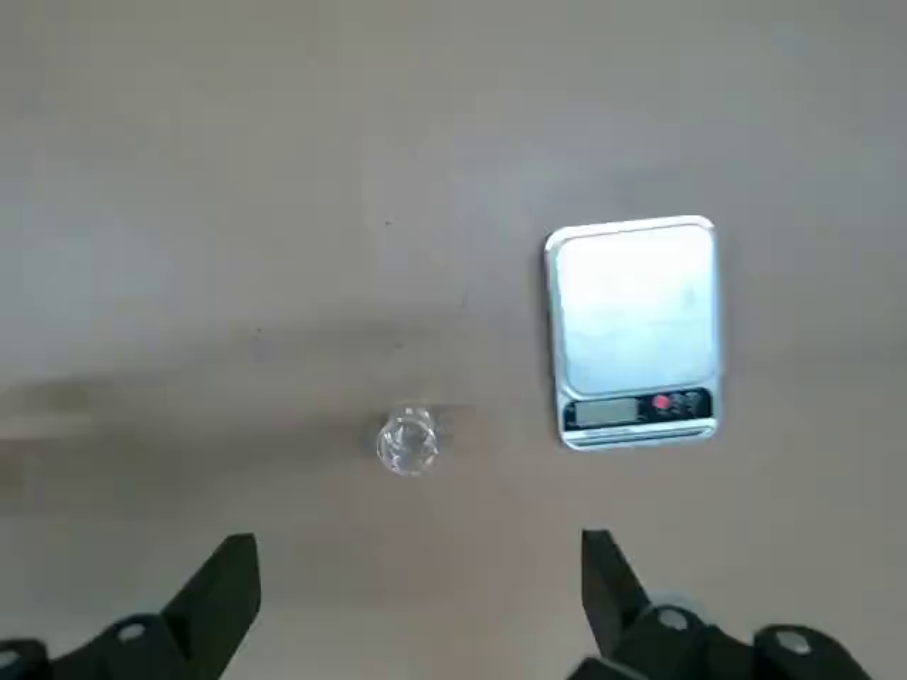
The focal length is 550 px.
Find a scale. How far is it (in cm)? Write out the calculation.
Pixel: (631, 284)
Endpoints: (628, 222), (644, 443)
Size in pixels = sqrt((644 - 628)**2 + (443 - 222)**2) = 222 px
True size ~ 20.6 cm
Depth = focal length * true size / size in pixels = 550 * 20.6 / 222 = 51.0 cm
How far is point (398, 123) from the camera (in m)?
0.482
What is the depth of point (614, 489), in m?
0.533
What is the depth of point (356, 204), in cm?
49.3
